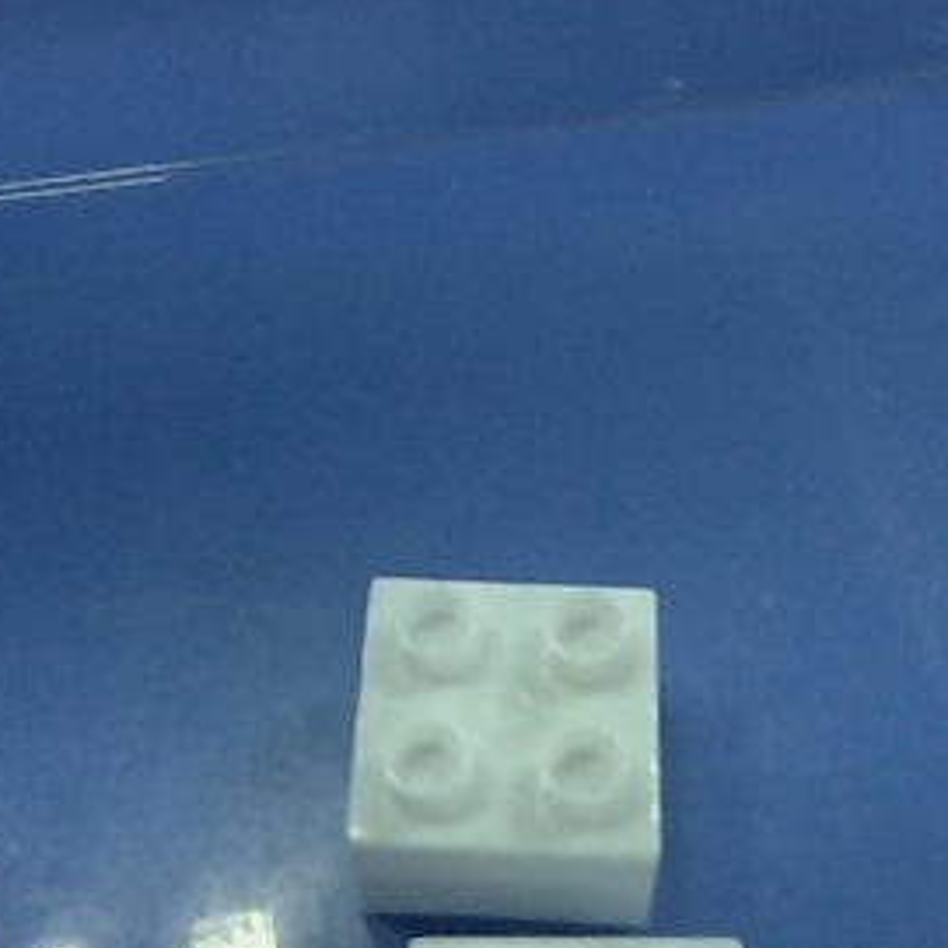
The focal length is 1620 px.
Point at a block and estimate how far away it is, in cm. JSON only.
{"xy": [508, 701], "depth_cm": 17.2}
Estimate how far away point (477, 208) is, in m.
0.24
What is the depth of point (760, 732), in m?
0.19
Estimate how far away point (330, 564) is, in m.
0.20
